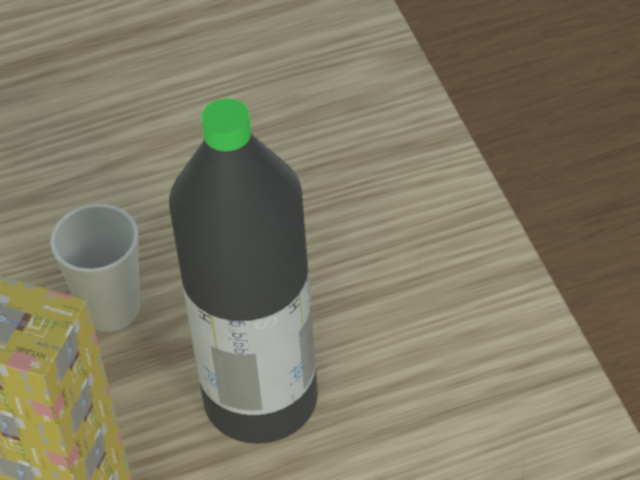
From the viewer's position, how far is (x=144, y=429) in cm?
127.9

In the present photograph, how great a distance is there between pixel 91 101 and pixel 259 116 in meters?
0.151

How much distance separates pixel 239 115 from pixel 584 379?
15.42 inches

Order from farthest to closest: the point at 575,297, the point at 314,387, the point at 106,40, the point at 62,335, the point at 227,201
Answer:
the point at 575,297, the point at 106,40, the point at 314,387, the point at 227,201, the point at 62,335

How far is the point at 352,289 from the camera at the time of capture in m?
1.354

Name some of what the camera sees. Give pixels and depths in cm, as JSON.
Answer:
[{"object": "bottle", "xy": [245, 280], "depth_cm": 111.2}]

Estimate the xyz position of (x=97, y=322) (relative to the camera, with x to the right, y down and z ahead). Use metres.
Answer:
(-0.174, 0.065, 1.328)

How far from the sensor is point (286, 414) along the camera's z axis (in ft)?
4.091

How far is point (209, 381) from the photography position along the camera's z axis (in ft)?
4.024

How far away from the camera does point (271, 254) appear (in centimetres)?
110.1

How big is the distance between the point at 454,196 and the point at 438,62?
1.239 metres

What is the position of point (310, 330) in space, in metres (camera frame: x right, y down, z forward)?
(-0.007, 0.065, 1.212)

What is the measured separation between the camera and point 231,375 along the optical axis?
1.200 metres

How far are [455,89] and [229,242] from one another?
5.062 ft

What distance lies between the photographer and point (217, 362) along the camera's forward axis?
119.5cm

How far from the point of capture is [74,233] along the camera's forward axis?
4.300 ft

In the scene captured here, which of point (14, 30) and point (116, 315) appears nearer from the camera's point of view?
point (116, 315)
